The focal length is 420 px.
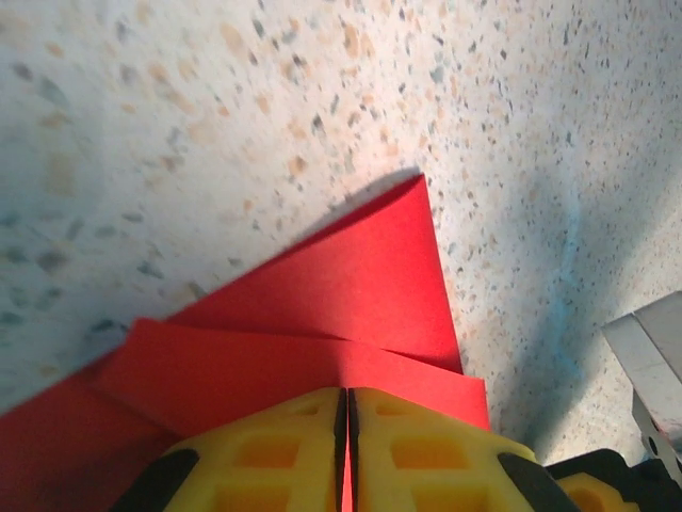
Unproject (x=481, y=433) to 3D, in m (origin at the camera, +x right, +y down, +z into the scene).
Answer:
(0.023, 0.029, 0.068)

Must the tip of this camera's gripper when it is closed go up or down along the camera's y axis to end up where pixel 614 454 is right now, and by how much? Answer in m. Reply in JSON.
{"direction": "down", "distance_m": 0.035}

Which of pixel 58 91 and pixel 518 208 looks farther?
pixel 518 208

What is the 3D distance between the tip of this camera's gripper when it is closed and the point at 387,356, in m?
0.015

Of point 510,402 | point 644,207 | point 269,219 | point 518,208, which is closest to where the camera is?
point 269,219

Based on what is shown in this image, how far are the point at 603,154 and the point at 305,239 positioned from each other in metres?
0.141

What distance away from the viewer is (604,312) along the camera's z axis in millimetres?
200

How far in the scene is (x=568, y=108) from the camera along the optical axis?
0.136 metres

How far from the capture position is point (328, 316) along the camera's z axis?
0.085m

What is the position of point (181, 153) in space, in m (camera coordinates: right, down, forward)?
(-0.024, -0.016, 0.063)

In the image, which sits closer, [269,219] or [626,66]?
[269,219]

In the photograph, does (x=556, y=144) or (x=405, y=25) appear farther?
(x=556, y=144)

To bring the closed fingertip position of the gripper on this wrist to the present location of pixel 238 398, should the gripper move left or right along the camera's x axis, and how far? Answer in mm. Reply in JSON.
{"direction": "left", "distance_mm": 20}

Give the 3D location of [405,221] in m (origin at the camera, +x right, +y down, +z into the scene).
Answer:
(0.015, -0.008, 0.094)

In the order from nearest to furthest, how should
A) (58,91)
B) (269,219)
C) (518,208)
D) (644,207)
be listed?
(58,91), (269,219), (518,208), (644,207)

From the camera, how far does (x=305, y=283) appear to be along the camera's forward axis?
80 millimetres

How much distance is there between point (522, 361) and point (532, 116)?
0.284 feet

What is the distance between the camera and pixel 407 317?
0.101m

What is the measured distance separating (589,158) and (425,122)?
0.095m

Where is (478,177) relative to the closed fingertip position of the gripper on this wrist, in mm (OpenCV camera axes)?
(36, -55, 19)

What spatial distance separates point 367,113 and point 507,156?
55 millimetres

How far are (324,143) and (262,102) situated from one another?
0.047ft

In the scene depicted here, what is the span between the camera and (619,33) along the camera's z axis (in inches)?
5.85

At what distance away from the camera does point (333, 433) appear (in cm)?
6.7

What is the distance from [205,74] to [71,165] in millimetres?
23

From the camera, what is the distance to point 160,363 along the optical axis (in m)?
0.064

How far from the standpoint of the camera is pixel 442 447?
0.067 meters
